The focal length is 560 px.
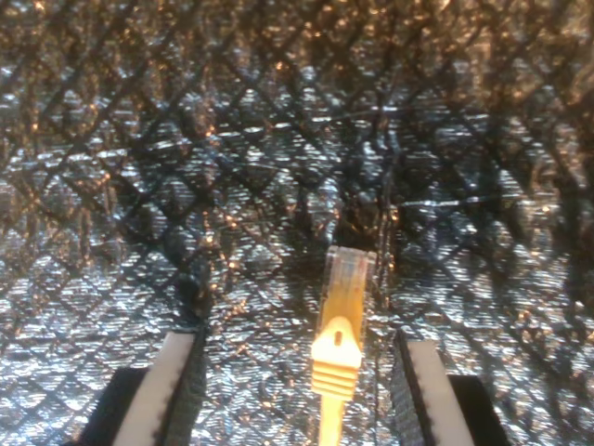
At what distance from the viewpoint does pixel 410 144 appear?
124mm

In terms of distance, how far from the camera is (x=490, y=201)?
13.0 centimetres

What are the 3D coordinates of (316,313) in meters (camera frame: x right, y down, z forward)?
(0.003, 0.024, 0.144)

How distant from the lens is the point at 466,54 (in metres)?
0.117

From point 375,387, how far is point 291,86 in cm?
8.4

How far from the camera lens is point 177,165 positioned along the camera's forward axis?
125 millimetres

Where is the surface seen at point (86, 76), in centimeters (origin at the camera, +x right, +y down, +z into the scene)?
(-4.4, -2.9, 11.6)

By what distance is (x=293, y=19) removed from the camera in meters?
0.113

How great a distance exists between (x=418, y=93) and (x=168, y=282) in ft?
0.239

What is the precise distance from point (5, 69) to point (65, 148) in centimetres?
1.9

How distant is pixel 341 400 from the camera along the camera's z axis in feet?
0.496

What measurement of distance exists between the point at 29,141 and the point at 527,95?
10.6cm

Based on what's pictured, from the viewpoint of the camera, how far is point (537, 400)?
156 mm

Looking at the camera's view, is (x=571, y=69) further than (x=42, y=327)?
No

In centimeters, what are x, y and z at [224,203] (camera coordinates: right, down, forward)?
(-1.8, -0.4, 12.9)

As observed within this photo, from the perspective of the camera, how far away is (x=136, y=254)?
0.438 feet

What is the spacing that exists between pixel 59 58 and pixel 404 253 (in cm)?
8.6

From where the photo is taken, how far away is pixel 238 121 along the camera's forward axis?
121 mm

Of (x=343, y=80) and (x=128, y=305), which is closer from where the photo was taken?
(x=343, y=80)

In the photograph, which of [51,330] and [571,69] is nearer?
[571,69]

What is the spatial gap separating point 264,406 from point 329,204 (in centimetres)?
6.2
